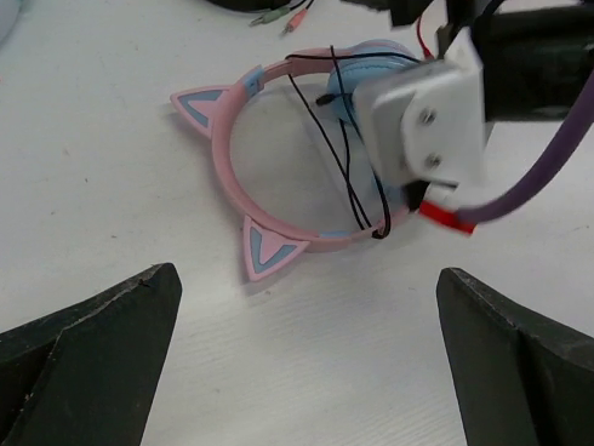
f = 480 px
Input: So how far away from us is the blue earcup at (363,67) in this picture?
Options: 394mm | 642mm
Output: 394mm
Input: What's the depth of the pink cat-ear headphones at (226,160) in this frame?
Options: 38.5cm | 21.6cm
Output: 38.5cm
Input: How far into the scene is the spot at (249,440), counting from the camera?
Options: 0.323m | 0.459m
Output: 0.323m
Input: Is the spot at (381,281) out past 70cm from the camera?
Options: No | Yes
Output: No
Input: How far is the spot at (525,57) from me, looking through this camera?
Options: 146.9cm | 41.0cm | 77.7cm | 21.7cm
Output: 21.7cm
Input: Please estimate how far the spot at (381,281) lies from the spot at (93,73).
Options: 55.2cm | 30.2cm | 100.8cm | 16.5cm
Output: 30.2cm
